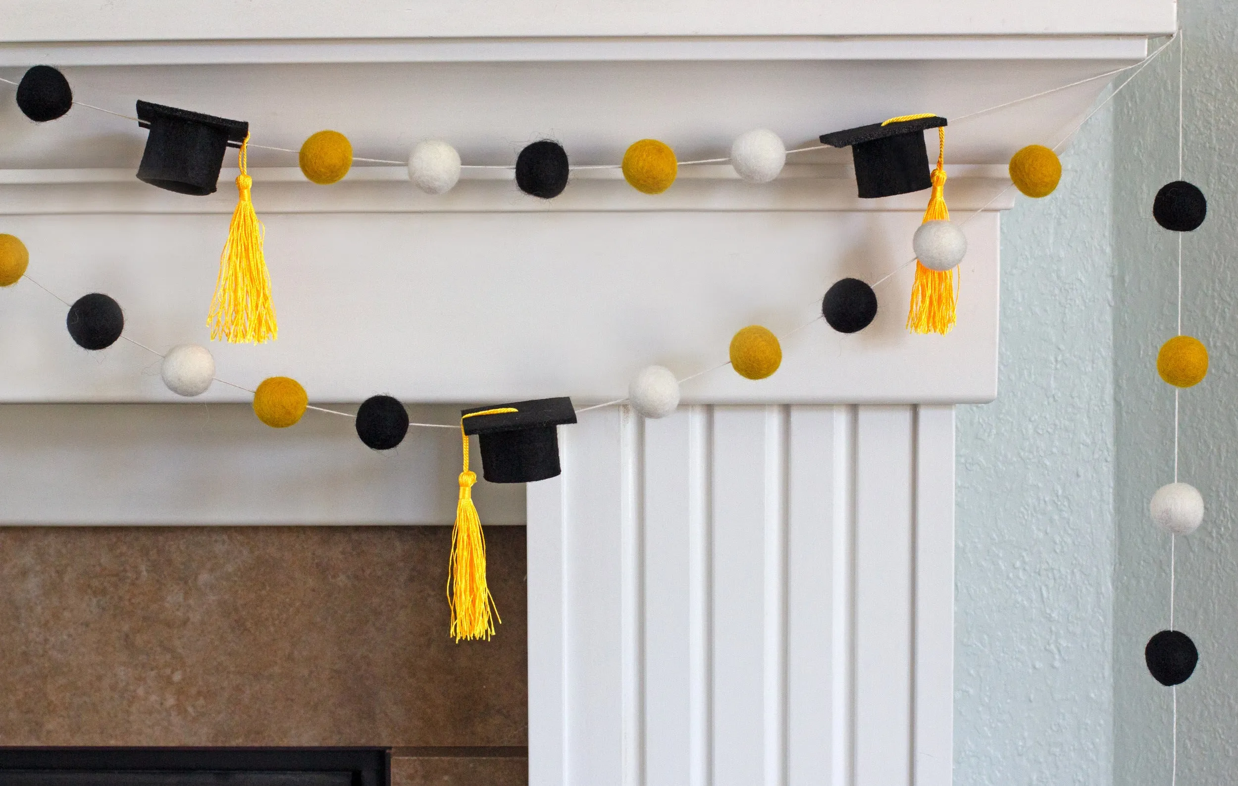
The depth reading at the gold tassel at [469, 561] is 579 millimetres.
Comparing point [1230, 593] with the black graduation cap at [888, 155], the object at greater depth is point [1230, 593].
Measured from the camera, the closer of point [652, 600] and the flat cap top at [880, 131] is the flat cap top at [880, 131].
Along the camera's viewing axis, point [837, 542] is 619 millimetres out.
